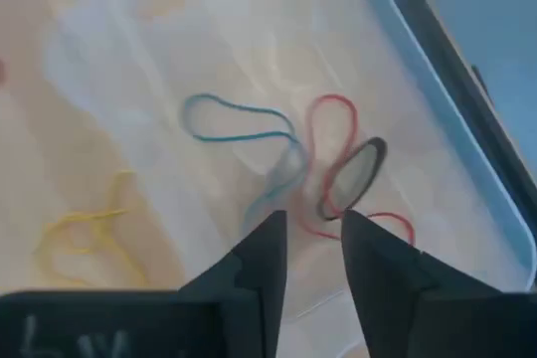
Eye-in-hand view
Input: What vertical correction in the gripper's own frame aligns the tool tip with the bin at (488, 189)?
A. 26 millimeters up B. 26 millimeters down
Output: B
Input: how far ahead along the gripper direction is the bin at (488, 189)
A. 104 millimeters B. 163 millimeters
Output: A
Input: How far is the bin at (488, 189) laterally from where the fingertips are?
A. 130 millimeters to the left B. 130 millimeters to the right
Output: B
